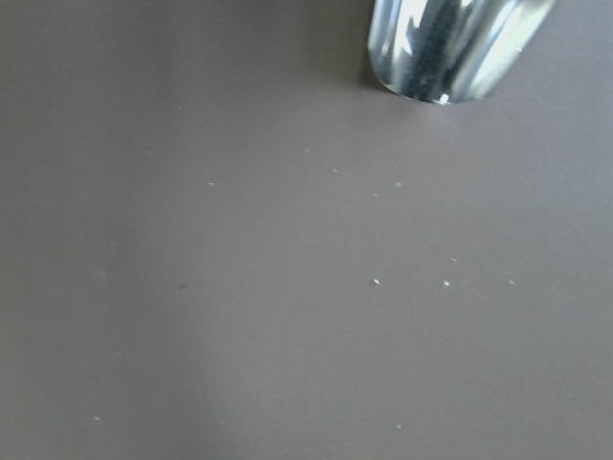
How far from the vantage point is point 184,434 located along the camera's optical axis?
0.339 meters

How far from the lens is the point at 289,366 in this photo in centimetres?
33.8

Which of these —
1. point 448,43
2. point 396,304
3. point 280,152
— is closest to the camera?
point 448,43

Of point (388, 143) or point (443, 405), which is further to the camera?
point (443, 405)

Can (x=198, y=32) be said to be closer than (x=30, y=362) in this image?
Yes

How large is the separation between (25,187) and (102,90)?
6.6 cm

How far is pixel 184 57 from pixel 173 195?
0.073m

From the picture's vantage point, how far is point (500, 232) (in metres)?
0.337

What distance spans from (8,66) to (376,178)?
20.2cm

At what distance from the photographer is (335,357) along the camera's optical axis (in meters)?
0.340

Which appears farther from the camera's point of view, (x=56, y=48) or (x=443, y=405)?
(x=443, y=405)

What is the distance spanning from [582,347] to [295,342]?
16.6 centimetres

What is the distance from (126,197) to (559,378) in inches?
10.48

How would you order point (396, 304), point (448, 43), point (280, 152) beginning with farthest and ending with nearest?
point (396, 304) → point (280, 152) → point (448, 43)

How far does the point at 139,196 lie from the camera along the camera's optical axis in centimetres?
31.4

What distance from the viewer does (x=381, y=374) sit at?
0.345m

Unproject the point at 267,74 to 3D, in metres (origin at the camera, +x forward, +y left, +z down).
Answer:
(0.310, 0.021, -0.082)

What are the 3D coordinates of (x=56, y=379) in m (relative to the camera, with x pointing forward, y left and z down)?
(0.327, 0.138, 0.082)

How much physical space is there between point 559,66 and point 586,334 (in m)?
0.153

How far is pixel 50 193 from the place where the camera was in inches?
12.19

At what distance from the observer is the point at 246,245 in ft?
1.064

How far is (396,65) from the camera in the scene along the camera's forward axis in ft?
0.978

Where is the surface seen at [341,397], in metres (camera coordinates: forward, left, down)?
(0.345, -0.020, 0.095)
